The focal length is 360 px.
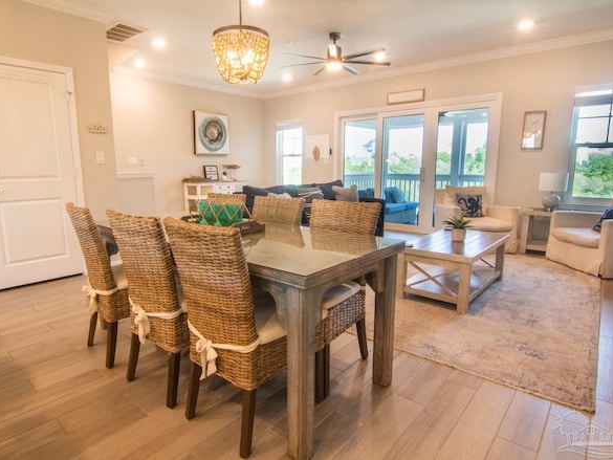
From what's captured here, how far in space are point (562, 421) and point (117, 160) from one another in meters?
6.02

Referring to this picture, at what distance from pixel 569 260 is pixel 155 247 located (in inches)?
176

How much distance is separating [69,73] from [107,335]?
2688 mm

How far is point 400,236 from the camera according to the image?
5.79 m

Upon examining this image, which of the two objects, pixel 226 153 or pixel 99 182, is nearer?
pixel 99 182

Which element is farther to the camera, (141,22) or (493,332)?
(141,22)

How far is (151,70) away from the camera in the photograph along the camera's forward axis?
5.77 metres

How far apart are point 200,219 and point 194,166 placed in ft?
16.4

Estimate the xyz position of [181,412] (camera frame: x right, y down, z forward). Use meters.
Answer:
(-0.60, 0.87, 1.73)

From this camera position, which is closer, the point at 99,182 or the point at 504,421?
the point at 504,421

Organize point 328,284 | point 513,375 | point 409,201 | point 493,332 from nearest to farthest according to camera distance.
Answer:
point 328,284
point 513,375
point 493,332
point 409,201

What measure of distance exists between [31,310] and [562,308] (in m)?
4.30

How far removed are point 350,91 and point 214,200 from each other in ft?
14.5

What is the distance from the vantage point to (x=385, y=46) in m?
4.77

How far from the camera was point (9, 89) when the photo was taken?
3.18 metres

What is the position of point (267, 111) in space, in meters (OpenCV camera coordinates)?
(-0.83, -2.53, 7.75)

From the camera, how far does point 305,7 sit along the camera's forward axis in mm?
3596

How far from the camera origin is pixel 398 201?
636cm

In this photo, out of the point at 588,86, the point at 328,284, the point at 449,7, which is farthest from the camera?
the point at 588,86

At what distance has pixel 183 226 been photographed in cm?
134

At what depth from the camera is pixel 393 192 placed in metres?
6.28

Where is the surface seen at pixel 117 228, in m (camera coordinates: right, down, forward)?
(-0.90, -0.01, 1.72)

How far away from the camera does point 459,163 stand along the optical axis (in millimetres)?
5636
